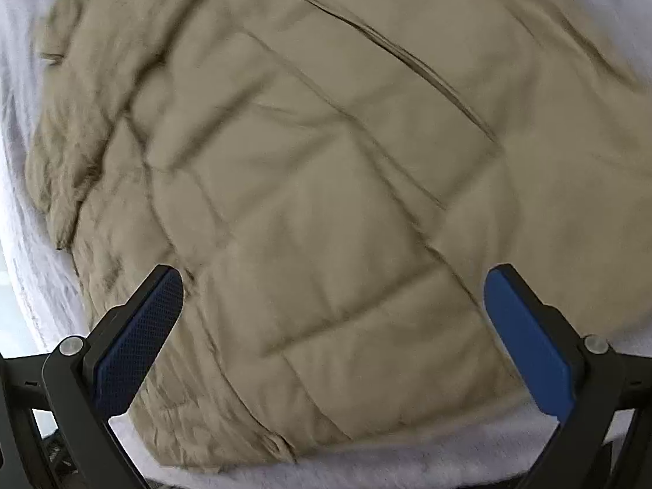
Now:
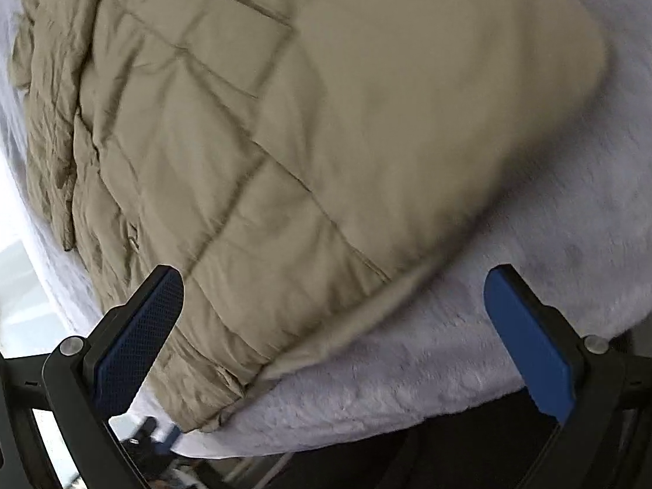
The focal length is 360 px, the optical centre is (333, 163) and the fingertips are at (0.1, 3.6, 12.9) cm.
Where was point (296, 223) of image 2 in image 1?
[452, 331]
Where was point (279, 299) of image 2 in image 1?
[411, 396]
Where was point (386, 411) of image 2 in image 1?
[444, 483]
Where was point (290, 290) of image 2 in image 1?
[427, 389]
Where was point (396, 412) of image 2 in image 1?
[450, 484]
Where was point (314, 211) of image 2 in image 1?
[476, 323]
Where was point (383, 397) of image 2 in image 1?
[450, 473]
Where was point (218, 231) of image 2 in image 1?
[345, 320]
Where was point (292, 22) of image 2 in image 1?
[499, 140]
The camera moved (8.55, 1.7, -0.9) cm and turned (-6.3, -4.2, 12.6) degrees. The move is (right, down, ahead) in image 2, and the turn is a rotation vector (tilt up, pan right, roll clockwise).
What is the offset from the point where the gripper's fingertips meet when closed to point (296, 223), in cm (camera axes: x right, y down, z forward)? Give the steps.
In image 1: (452, 331)
Lens distortion: too large to triangulate
Depth by eye ≈ 14.1 cm
Right of the camera = (x − centre x) × depth / focal length = (296 − 333) × 14.1 / 360 = -1.4 cm
Down from the camera = (y − centre y) × depth / focal length = (223 − 163) × 14.1 / 360 = 2.4 cm
From the fingertips = (right, down, depth) − fingertips = (-1.4, 2.4, 14.1) − (0.1, 3.6, 12.9) = (-1.5, -1.2, 1.2) cm
Between the fingers? maybe
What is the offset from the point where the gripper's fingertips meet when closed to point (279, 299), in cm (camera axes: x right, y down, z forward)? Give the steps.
In image 1: (411, 396)
Lens distortion: too large to triangulate
Depth by eye ≈ 15.2 cm
Right of the camera ≈ -2.4 cm
Down from the camera ≈ 6.1 cm
From the fingertips = (right, down, depth) − fingertips = (-2.4, 6.1, 15.2) − (0.1, 3.6, 12.9) = (-2.5, 2.5, 2.3) cm
Between the fingers? no
